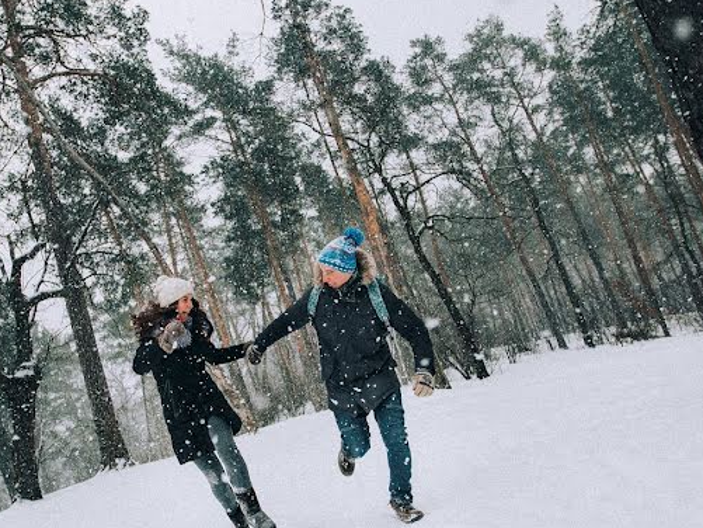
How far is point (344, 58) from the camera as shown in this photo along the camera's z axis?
14.4m

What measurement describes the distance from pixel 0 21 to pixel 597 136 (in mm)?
22599

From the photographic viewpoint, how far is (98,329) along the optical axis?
25475 mm

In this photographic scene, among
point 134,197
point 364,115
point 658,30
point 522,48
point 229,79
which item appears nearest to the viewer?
point 658,30

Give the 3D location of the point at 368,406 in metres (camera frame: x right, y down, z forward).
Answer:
(0.08, 0.98, 3.57)

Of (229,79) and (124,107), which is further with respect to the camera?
(229,79)

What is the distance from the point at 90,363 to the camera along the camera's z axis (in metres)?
9.27

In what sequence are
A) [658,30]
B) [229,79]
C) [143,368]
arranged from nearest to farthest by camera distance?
1. [143,368]
2. [658,30]
3. [229,79]

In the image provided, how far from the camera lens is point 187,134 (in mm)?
17271

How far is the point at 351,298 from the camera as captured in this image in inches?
144

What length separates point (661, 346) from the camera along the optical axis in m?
10.3

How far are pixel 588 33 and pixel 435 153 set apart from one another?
7.83 m

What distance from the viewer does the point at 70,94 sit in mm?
9483

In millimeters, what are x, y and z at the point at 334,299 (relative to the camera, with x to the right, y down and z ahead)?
(-152, 258, 3657)

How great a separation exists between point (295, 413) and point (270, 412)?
1024 mm

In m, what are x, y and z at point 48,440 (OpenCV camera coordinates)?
(-19.45, 11.37, 29.28)

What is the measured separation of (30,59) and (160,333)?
9.03 metres

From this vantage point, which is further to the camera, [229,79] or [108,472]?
[229,79]

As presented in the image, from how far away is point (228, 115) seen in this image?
17853 millimetres

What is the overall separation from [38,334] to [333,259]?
26.4 meters

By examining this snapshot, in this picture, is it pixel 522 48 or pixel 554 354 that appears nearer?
pixel 554 354

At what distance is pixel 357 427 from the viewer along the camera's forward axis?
368cm

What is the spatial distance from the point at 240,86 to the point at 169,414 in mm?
15903
